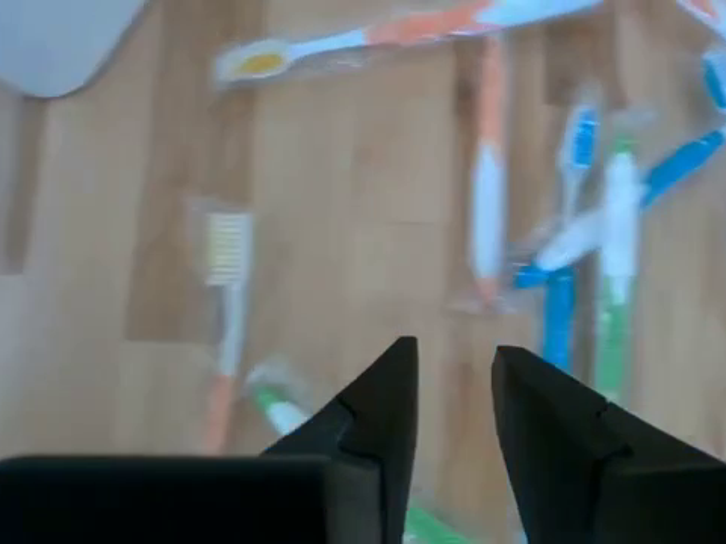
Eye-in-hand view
**Give me the range from the camera to the spot at pixel (182, 340). In cm, please.**
21.2cm.

**Compute the depth of the spot at pixel (88, 221) in camera coordinates. In cm, please.**
22.1cm.

**Kindly provide the distance between the spot at pixel (182, 340) and the spot at pixel (666, 183). In cm, please.**
21.8cm.

**Tell me the distance from the viewpoint to the spot at pixel (2, 392). In cm, please.**
21.3cm.

